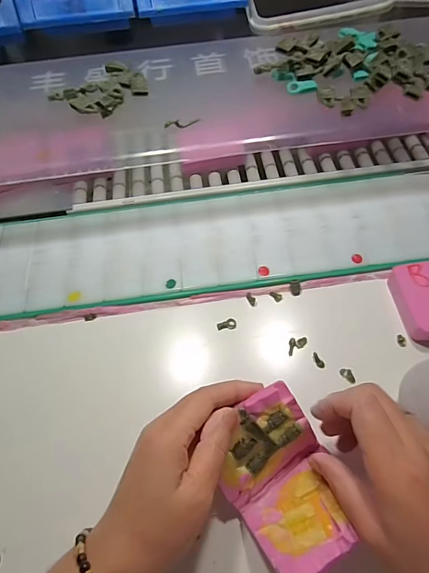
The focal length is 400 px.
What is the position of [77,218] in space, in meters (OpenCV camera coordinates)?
(-0.153, -0.077, 0.443)

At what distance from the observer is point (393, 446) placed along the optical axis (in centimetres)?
23.4

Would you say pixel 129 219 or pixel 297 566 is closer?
pixel 297 566

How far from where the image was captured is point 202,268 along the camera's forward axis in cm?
40.2

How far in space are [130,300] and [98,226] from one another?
0.335 feet

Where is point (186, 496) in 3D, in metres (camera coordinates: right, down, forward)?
(-0.016, 0.121, 0.241)

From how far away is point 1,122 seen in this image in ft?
1.827

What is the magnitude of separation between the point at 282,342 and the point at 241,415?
0.326ft

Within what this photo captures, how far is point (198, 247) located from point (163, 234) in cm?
4.2

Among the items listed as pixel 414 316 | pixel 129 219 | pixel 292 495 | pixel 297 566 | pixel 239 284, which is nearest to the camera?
pixel 297 566

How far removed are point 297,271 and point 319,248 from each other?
3.7 cm

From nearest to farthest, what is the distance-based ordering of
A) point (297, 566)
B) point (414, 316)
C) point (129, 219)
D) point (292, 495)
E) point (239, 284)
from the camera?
point (297, 566)
point (292, 495)
point (414, 316)
point (239, 284)
point (129, 219)

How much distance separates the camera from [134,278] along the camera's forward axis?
15.69 inches

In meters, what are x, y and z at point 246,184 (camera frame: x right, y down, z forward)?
(0.039, -0.123, 0.464)

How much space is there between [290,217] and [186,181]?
137 millimetres

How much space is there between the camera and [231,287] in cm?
39.4

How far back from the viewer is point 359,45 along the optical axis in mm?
387

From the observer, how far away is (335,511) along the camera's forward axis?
0.879ft

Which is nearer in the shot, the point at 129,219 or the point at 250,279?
the point at 250,279

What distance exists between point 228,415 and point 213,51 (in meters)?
0.384

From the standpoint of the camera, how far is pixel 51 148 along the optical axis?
18.85 inches

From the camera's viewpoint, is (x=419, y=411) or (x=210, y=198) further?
(x=210, y=198)

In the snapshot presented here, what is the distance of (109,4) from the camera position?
0.414 metres
